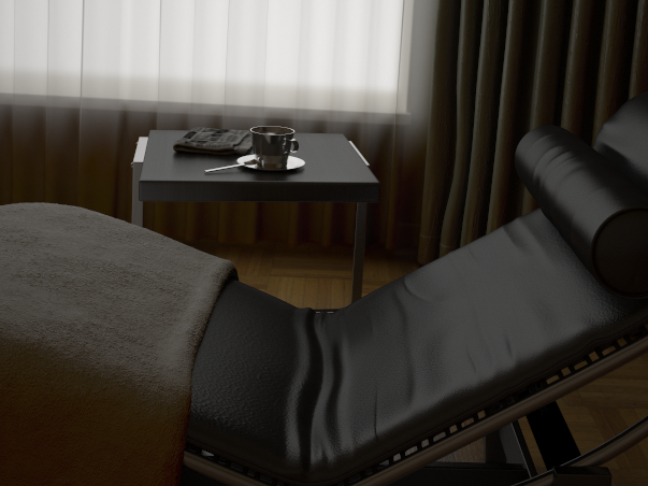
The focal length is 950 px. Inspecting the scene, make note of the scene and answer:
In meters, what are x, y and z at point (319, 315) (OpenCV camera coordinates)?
(-0.01, 0.13, 1.84)

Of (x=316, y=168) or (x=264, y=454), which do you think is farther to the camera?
(x=316, y=168)

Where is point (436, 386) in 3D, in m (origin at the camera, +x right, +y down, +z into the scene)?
(0.16, 0.20, 1.37)

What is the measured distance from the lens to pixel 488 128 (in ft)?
9.02

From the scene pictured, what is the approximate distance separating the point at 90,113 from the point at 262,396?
179 centimetres

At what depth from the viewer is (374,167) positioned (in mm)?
3078

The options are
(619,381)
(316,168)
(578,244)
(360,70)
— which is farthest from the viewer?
(360,70)

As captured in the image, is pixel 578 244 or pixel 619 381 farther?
pixel 619 381

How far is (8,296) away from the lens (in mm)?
1385

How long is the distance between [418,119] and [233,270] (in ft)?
4.50

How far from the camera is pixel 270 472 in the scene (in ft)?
4.41

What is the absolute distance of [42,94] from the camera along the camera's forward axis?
3.04 meters

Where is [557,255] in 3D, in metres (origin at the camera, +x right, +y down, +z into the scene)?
(0.38, 0.02, 1.55)

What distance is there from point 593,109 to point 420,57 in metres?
0.63

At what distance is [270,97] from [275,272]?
55cm

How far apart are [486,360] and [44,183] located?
6.89 ft

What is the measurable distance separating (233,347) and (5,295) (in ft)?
1.19

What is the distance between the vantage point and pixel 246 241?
3.14 meters

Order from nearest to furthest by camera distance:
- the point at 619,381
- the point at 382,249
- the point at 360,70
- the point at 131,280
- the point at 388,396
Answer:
1. the point at 388,396
2. the point at 131,280
3. the point at 619,381
4. the point at 360,70
5. the point at 382,249

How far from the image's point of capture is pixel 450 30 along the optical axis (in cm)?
283

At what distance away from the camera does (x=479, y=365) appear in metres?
1.36

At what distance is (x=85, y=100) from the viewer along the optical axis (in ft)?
9.82

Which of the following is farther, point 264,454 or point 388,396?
point 388,396
